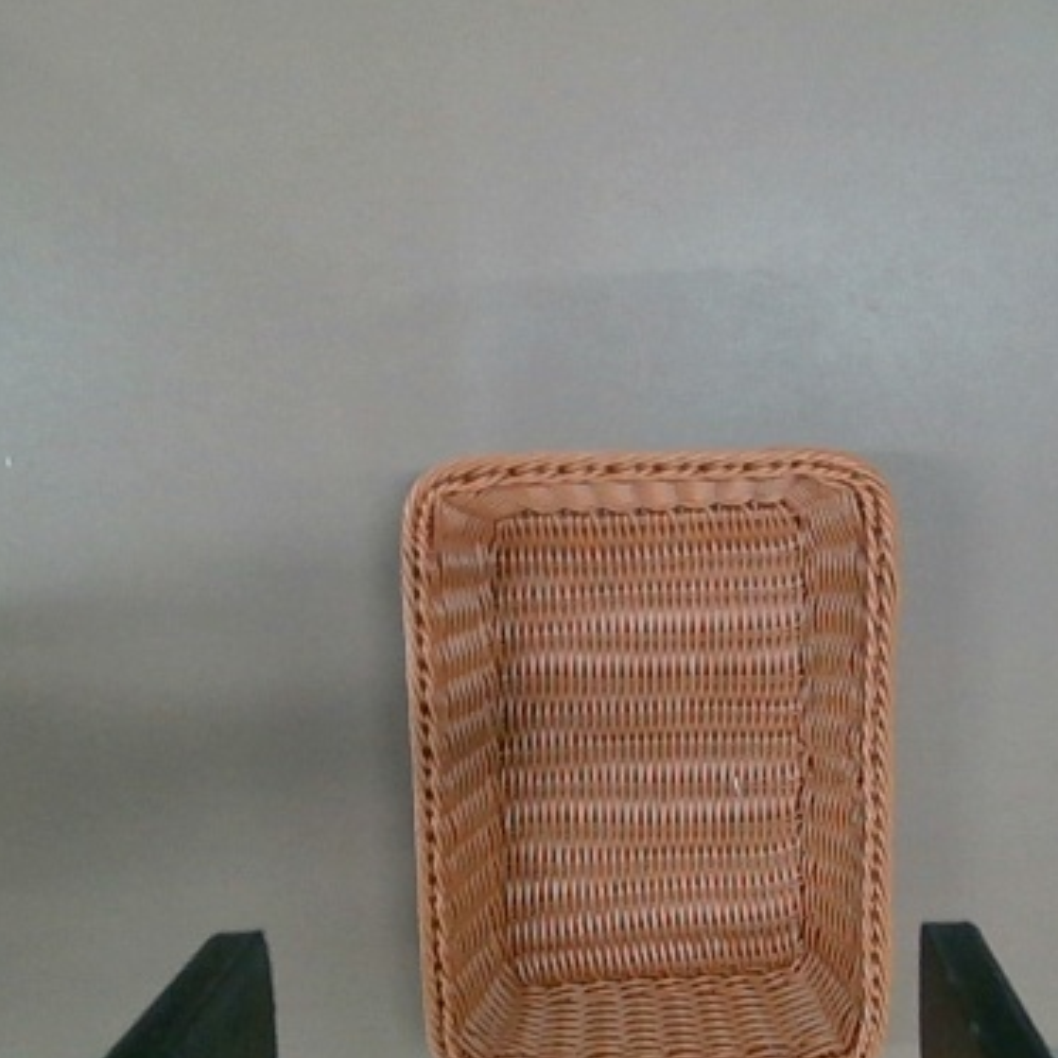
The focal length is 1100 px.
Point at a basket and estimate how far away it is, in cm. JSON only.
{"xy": [648, 639], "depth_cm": 60.3}
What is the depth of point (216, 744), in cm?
61.3
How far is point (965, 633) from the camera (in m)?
0.610
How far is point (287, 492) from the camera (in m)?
0.594
